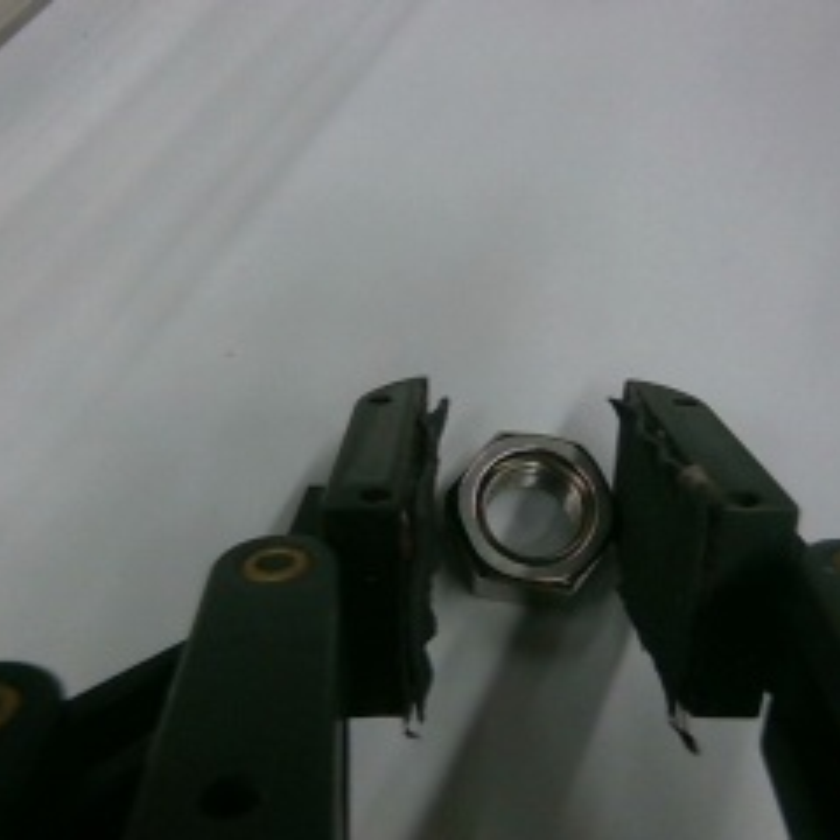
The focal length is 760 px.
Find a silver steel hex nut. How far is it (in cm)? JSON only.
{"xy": [540, 467], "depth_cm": 9.5}
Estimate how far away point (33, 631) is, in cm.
10.2
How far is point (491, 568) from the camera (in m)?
0.09
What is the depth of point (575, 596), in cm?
10.7
